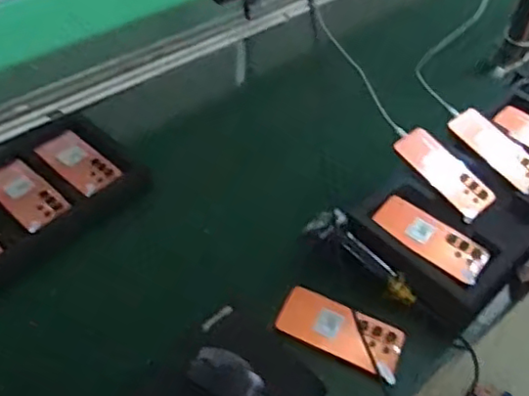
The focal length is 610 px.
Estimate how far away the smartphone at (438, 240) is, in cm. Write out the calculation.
Edges: (379, 206), (482, 272)
Actual span across the view ≈ 18.6 cm
Span in the image = √((482 − 379)² + (272 − 206)²) = 122 px
Depth = focal length × actual span / span in the image = 610 × 18.6 / 122 = 93.0 cm
